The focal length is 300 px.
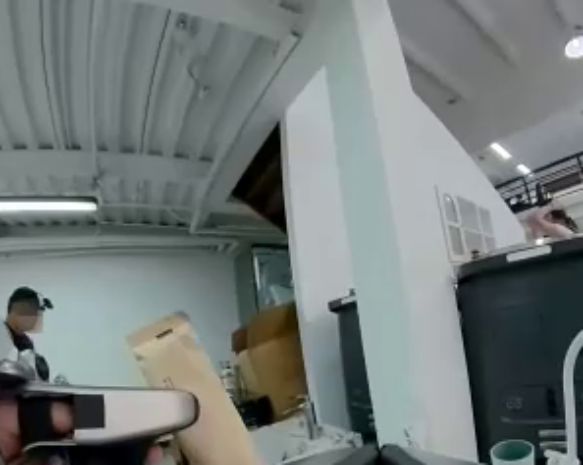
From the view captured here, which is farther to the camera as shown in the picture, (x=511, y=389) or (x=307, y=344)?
(x=307, y=344)

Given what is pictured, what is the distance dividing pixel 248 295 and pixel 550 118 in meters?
6.257

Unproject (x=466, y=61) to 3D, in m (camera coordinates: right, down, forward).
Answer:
(2.945, -3.370, 4.753)

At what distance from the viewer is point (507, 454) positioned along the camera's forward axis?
329 mm

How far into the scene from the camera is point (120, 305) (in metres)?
3.664

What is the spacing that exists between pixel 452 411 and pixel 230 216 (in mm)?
3495

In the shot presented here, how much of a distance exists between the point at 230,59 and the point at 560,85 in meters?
5.745

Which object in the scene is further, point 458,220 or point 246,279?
point 246,279

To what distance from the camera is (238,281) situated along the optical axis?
2.798 m

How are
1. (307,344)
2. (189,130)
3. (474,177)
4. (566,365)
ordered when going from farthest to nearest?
1. (474,177)
2. (189,130)
3. (307,344)
4. (566,365)

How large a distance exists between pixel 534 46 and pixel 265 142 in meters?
5.363

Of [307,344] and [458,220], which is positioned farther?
[458,220]

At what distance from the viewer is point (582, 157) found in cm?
396.4

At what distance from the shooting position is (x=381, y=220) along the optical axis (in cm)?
80.3

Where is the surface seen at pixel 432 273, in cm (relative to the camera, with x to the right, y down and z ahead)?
(39.6, 10.7, 77.3)

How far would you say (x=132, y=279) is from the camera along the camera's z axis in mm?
3825

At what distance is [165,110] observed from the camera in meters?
2.368

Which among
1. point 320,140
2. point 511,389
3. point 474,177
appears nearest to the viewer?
point 511,389

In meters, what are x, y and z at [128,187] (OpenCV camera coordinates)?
(-1.769, -0.530, 3.315)

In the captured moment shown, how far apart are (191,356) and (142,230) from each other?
13.552 ft

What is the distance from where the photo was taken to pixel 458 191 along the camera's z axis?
8.169 ft

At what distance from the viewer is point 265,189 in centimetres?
313.0

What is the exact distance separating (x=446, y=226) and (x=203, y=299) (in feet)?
10.500
